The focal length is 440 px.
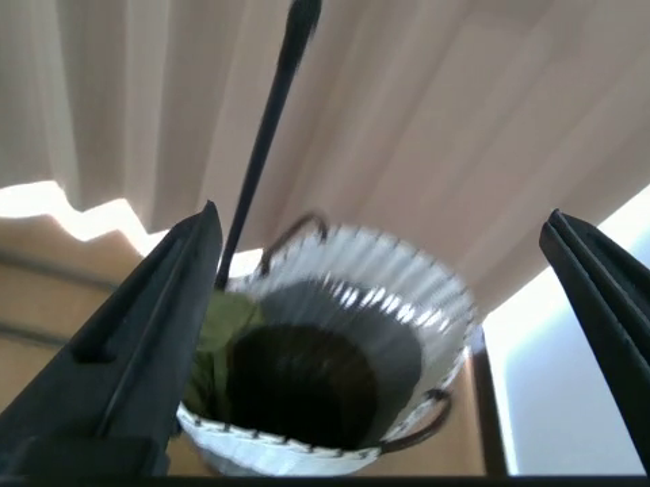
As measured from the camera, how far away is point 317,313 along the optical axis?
3.074 ft

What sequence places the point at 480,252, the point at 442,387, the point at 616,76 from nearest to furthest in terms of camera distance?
1. the point at 442,387
2. the point at 616,76
3. the point at 480,252

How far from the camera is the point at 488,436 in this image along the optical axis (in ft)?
3.579

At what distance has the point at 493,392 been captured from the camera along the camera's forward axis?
3.707ft

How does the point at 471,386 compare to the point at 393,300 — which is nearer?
the point at 393,300

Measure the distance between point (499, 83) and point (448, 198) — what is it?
0.318 metres

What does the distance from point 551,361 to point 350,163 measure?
65.0 centimetres

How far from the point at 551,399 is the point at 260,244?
80.7cm

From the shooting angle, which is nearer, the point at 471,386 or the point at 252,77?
the point at 252,77

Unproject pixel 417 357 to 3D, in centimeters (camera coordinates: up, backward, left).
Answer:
(-21.5, -81.9, -17.5)

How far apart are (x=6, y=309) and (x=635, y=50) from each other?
129.2 centimetres

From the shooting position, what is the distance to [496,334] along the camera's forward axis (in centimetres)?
118.4

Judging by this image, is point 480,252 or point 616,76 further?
point 480,252

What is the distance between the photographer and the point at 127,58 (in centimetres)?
81.3

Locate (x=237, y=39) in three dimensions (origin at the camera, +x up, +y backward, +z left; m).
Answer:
(0.357, -0.779, 0.152)

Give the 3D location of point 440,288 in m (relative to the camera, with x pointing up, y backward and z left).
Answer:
(-0.083, -0.799, -0.213)

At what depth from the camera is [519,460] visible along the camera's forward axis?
0.982 metres

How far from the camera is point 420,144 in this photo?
38.33 inches

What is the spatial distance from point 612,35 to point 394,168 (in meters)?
0.492

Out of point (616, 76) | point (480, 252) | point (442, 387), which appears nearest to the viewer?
point (442, 387)

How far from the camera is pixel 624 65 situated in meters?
0.796

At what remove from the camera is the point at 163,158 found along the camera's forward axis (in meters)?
1.005

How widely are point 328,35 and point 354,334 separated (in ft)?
1.943
